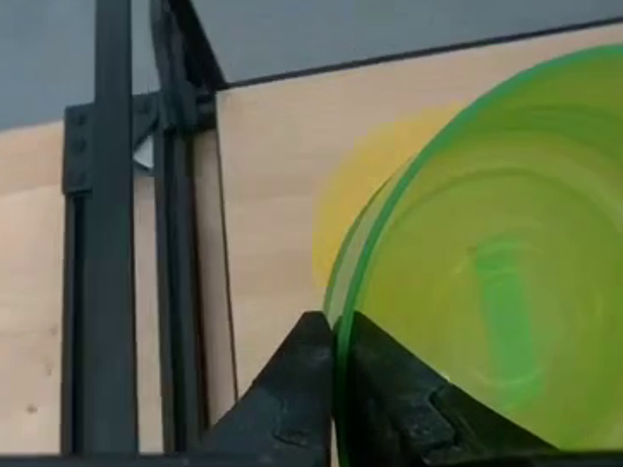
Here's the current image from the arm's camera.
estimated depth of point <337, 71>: 30.7 cm
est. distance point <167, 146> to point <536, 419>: 24.4 cm
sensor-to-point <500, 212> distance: 13.9 cm
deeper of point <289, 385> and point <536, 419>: point <536, 419>
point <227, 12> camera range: 145.3 cm
